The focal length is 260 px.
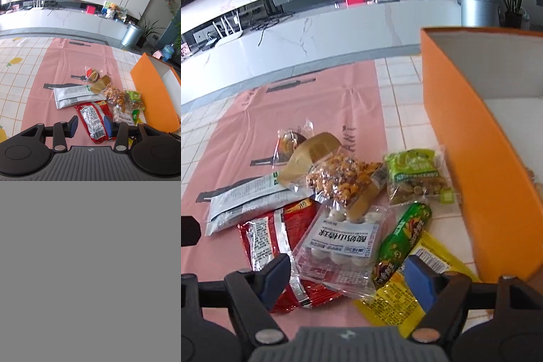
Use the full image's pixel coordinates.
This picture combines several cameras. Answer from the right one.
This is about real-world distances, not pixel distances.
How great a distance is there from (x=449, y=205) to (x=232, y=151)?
312 millimetres

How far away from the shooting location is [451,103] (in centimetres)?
22.7

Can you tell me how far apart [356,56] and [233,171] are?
1.401 meters

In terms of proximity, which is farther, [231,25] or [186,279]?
[231,25]

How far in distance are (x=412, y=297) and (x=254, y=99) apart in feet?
1.463

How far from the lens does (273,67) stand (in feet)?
5.123

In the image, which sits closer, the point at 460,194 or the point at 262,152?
the point at 460,194

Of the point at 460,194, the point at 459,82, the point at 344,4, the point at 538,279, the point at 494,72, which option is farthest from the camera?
the point at 344,4

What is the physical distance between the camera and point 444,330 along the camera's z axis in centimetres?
5.8

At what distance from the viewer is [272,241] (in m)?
0.224

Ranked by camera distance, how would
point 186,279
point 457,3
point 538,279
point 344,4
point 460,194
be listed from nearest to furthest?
point 186,279 < point 538,279 < point 460,194 < point 457,3 < point 344,4

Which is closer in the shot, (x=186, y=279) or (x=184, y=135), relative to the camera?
(x=186, y=279)

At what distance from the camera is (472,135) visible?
0.186 metres

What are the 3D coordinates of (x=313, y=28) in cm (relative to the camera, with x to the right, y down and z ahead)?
(-28.0, -93.5, 141.4)

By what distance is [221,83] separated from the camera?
5.172 feet

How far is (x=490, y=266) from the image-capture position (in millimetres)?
176

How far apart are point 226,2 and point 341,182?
6.236 feet

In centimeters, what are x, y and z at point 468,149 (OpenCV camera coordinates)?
(8.5, -2.6, 20.1)

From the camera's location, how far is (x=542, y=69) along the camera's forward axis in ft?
1.020

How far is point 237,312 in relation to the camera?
6.2cm

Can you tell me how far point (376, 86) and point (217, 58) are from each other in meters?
1.554

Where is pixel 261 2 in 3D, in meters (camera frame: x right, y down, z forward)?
(-0.664, -1.241, 1.431)

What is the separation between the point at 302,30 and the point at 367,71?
1.258 m
